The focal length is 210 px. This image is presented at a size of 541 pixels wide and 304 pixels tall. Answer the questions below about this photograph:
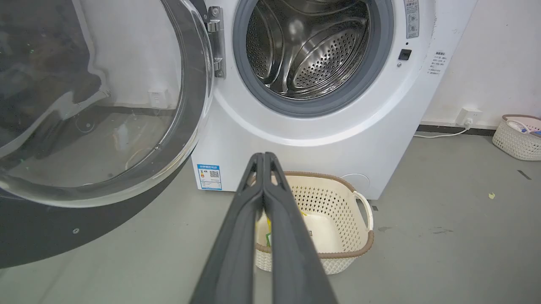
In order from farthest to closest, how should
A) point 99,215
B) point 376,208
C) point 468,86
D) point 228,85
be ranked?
point 468,86
point 376,208
point 228,85
point 99,215

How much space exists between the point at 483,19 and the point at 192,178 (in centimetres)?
138.1

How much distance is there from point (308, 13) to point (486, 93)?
3.436ft

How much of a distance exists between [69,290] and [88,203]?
1.556 feet

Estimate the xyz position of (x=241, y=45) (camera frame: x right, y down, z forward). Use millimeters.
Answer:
(-59, -220, 447)

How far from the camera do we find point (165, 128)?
0.339 meters

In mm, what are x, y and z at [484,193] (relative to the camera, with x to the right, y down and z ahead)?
(853, 185, 767)

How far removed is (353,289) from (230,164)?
0.457m

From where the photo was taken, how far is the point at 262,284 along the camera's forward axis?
0.476 meters

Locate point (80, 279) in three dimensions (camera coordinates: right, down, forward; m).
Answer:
(-0.463, 0.330, 0.481)

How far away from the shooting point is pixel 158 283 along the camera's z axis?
0.487m

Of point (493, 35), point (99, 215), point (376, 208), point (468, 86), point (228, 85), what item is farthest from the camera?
point (468, 86)

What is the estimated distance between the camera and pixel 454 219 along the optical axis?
2.194ft

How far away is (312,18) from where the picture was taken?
718 millimetres

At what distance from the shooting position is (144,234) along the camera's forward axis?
58.7cm

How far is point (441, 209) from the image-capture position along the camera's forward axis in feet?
2.309

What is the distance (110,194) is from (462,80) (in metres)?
1.411

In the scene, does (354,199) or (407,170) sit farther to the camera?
(407,170)

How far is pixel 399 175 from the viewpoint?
33.20 inches

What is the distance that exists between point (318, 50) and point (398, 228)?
2.183ft

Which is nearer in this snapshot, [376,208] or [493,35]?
[376,208]

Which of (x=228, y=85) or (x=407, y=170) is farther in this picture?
(x=407, y=170)

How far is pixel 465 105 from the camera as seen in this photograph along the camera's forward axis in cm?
104.8
